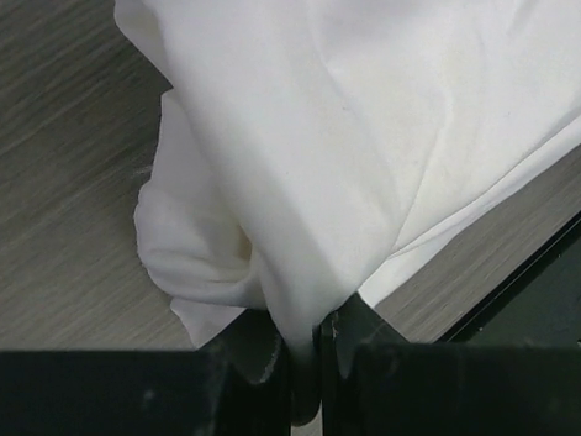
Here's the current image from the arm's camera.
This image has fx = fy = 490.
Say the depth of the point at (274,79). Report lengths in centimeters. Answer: 9.7
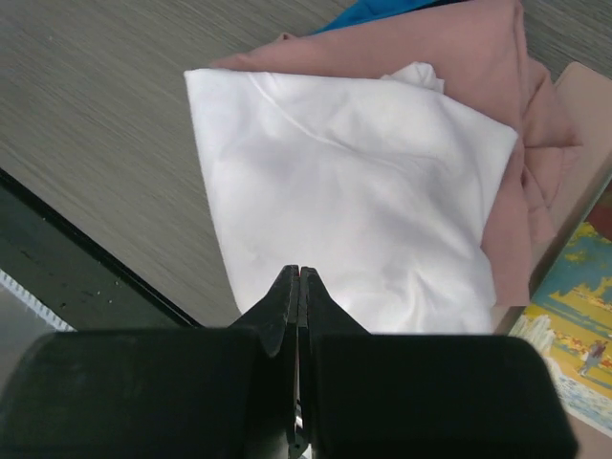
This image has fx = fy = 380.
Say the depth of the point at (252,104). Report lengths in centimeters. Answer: 26.9
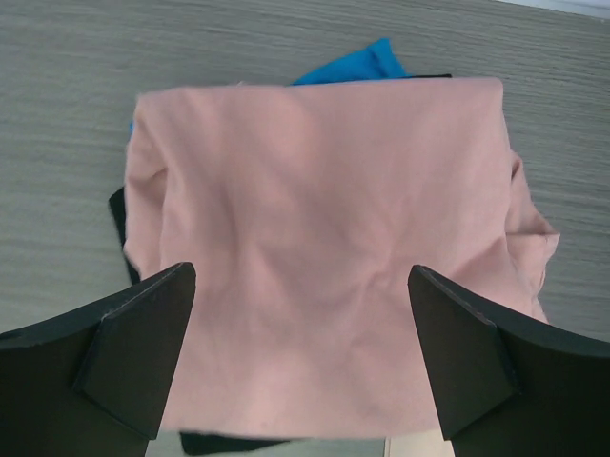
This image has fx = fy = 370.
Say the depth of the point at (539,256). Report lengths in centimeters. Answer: 25.5
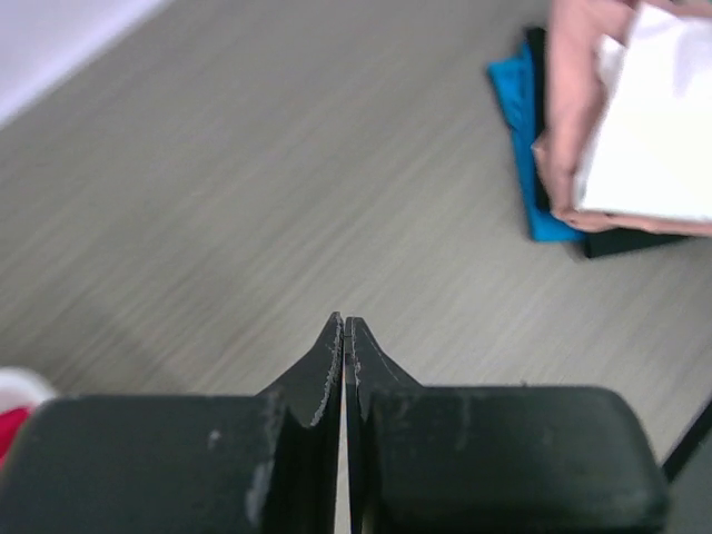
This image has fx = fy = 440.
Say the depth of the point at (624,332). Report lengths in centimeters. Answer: 44.6
